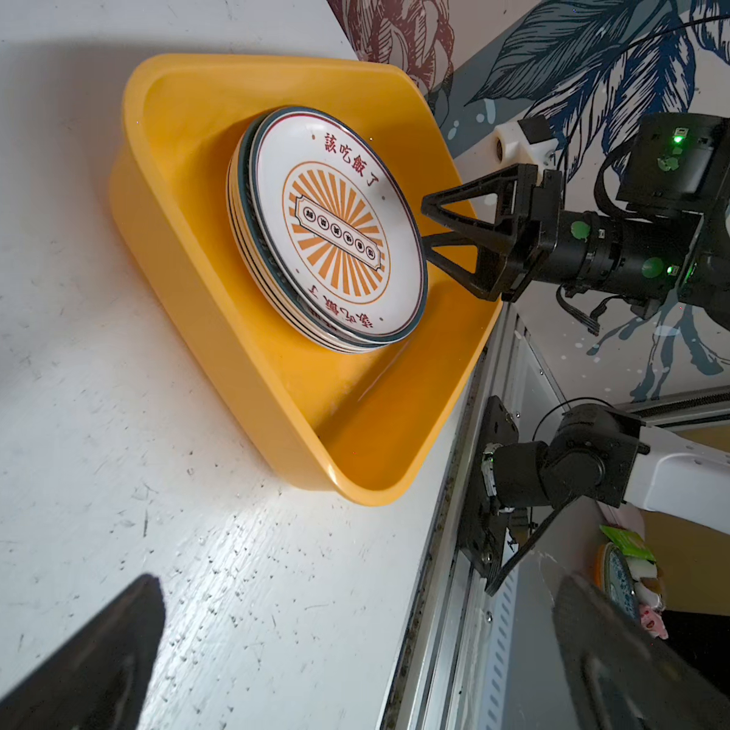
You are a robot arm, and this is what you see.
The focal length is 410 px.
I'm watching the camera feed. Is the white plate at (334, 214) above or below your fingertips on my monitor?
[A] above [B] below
A
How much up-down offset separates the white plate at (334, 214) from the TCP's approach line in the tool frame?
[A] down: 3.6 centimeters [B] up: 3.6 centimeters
B
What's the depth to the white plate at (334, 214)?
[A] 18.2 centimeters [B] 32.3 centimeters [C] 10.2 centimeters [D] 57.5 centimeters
B
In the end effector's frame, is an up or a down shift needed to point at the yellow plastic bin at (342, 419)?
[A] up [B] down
B
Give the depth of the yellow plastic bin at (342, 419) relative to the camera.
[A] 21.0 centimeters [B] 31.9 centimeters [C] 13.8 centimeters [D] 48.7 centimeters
B
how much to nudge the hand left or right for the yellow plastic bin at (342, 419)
Left: 0.9 centimeters.
